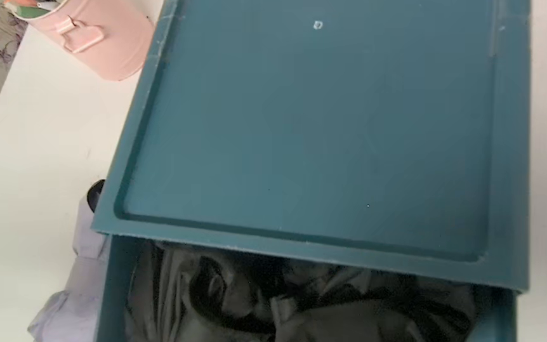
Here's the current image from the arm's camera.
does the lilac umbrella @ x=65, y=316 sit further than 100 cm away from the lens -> No.
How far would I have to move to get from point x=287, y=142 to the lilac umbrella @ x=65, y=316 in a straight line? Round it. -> 32 cm.
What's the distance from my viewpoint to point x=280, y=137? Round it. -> 18 cm.
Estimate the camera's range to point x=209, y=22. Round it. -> 22 cm.
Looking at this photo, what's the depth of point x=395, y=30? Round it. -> 17 cm.
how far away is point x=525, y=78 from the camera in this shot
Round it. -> 15 cm.
